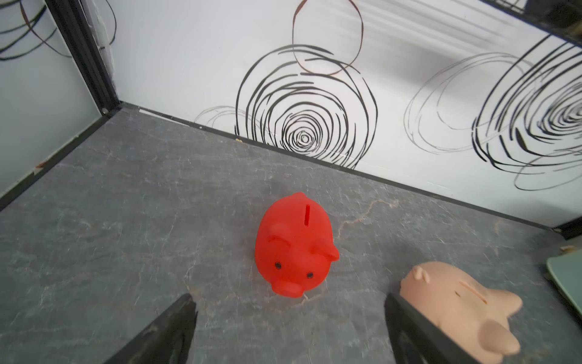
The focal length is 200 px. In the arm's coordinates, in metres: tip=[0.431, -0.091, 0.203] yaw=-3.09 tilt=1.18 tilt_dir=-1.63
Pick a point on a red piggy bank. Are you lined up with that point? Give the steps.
Red piggy bank: at (296, 252)
Going straight down, the gripper lands at: (244, 340)
Error right in the picture ≈ 0.037 m
Error up in the picture ≈ 0.067 m
Picture right, in the arm's axes = (cos(yaw), sin(yaw)) = (cos(-3.09), sin(-3.09)) = (-0.999, -0.052)
Picture up, in the arm's axes = (-sin(yaw), cos(yaw)) = (0.052, -0.999)
Move = error right · picture right + error up · picture up = 0.037 · (-0.999, -0.052) + 0.067 · (0.052, -0.999) = (-0.033, -0.069) m
New position = tip + move = (0.431, -0.091) + (-0.033, -0.069) = (0.398, -0.160) m
Length of the move = √((-0.033)² + (-0.069)²) = 0.076 m
Lined up (within 0.02 m)? 0.076 ≥ 0.02, so no
